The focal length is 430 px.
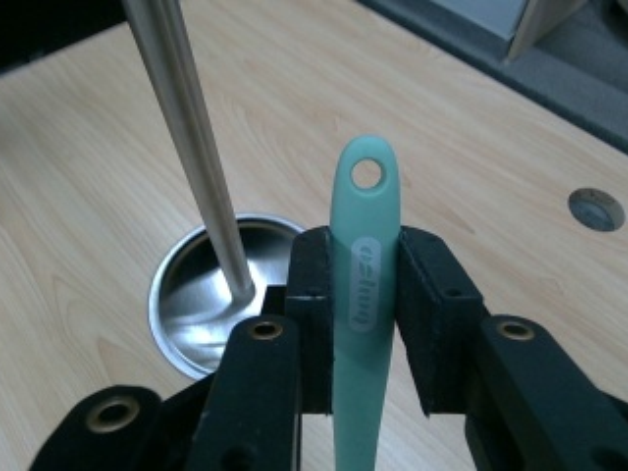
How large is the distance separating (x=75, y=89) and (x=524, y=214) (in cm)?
49.0

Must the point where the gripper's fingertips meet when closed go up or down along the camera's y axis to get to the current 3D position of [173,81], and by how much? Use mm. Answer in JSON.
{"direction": "up", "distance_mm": 65}

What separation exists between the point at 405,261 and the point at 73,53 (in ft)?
1.855

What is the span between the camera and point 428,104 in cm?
45.5

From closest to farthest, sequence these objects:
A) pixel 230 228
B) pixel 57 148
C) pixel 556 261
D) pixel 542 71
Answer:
pixel 230 228 < pixel 556 261 < pixel 57 148 < pixel 542 71

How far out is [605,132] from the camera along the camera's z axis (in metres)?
1.241

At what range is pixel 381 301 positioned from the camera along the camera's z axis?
107mm

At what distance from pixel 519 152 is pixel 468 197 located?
83mm

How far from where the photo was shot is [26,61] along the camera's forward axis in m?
1.395

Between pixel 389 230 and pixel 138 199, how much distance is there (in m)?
0.349

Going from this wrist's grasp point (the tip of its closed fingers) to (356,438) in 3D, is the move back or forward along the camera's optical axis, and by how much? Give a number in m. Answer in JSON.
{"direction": "forward", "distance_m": 0.024}

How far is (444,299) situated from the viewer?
0.073 meters

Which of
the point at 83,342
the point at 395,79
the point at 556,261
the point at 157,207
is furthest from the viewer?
the point at 395,79

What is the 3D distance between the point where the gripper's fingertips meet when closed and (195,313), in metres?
0.241

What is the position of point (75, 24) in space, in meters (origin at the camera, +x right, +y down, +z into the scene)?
(-0.802, -0.711, 1.450)

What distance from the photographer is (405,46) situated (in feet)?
1.676

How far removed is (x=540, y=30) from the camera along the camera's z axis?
57.07 inches

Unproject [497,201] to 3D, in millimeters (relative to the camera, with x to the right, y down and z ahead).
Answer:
(168, -31, 383)

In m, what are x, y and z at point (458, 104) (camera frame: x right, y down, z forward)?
(0.156, -0.141, 0.454)

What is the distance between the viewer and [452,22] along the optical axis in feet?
4.907

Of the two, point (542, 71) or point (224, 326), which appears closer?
point (224, 326)

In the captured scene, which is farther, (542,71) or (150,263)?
(542,71)

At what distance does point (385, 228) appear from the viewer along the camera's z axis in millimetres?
99

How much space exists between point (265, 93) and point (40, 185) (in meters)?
0.241

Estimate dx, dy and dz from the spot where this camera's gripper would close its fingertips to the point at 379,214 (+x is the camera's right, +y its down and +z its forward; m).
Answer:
(0.003, -0.011, -0.014)

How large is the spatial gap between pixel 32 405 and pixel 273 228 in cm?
21.3

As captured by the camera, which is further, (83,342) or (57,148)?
(57,148)
